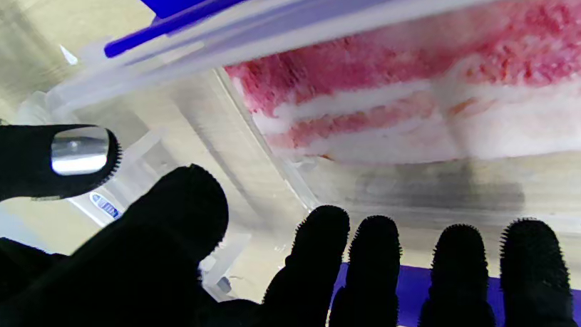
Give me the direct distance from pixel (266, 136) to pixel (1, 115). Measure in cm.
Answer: 26.8 centimeters.
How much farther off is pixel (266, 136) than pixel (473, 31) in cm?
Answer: 7.4 centimeters.
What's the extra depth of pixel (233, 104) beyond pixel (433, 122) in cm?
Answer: 4.6 centimeters.
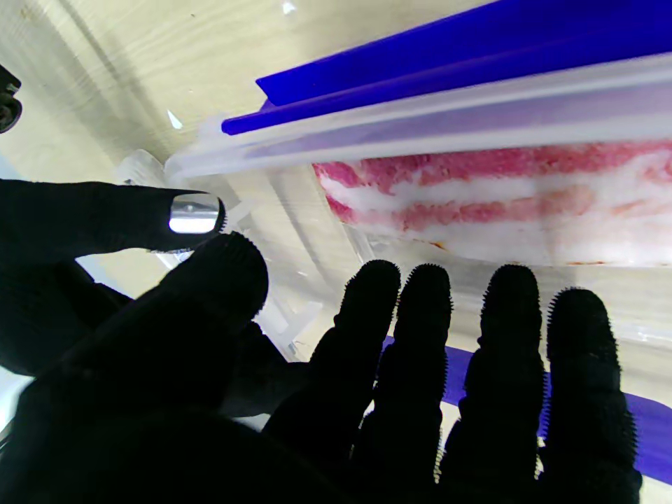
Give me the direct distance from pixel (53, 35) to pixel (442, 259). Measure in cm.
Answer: 28.0 centimeters.
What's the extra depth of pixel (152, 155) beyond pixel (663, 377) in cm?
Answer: 12.7 centimeters.
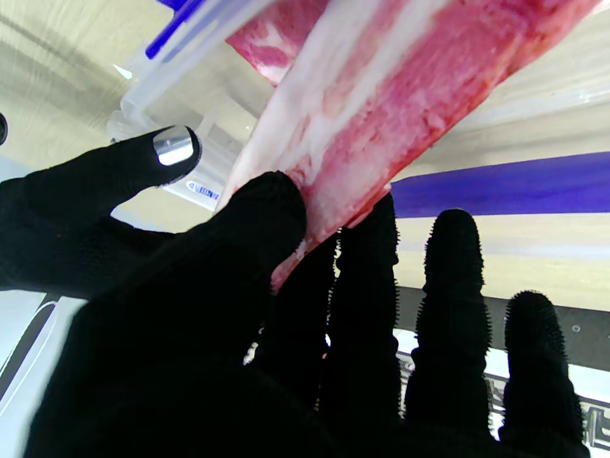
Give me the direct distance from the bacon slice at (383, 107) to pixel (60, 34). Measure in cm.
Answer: 23.5 centimeters.
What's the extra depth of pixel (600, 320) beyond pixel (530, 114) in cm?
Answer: 23.7 centimeters.
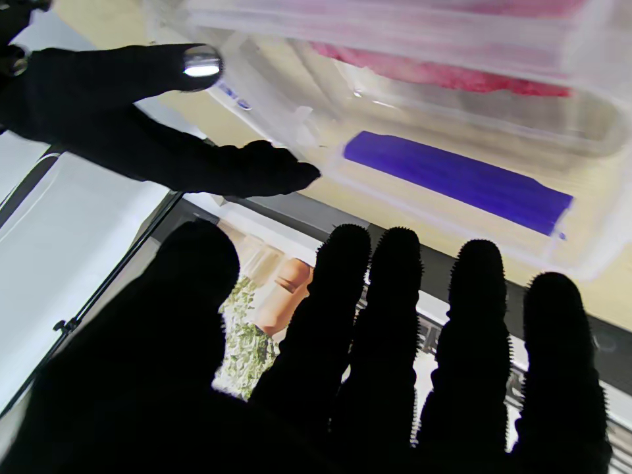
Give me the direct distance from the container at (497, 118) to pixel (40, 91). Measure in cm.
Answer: 23.5 centimeters.
